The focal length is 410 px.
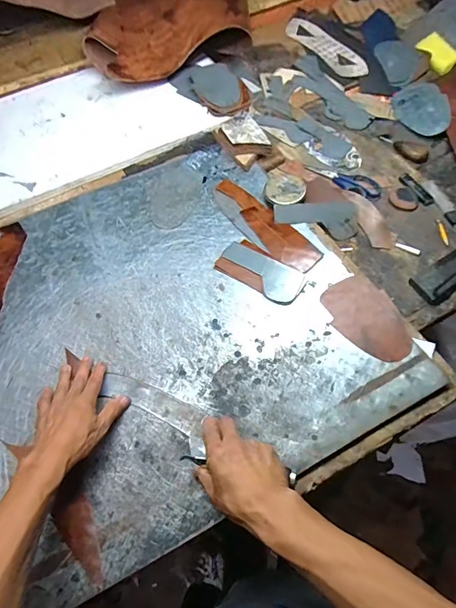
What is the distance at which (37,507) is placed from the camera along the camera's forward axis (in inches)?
16.49

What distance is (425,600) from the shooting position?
0.329 meters

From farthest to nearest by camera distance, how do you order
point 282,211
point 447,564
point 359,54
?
point 447,564 > point 359,54 > point 282,211

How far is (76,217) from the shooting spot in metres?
0.763

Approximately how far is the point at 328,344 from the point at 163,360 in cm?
24.7

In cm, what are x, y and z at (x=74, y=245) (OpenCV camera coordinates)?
(-27.4, -10.5, 73.3)

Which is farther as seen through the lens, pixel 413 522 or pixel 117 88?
pixel 413 522

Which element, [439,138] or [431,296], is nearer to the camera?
[431,296]

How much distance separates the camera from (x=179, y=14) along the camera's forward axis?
90.2 centimetres

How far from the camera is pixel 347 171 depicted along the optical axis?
2.716ft

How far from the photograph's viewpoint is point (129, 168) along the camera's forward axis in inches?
32.88

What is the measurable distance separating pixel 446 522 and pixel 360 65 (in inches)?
51.68

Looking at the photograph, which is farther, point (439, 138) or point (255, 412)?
point (439, 138)

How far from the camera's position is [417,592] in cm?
33.6

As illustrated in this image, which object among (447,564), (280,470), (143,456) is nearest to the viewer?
(280,470)

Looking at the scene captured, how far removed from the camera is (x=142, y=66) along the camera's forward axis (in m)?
0.891

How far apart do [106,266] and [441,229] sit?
0.601m

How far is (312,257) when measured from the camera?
69.3 centimetres

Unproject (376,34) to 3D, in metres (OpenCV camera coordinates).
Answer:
(0.386, -0.700, 1.065)

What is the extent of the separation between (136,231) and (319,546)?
1.875ft

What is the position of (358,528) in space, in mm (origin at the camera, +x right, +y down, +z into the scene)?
(397, 684, 1249)

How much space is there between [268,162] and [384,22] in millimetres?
621

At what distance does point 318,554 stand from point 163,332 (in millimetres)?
372
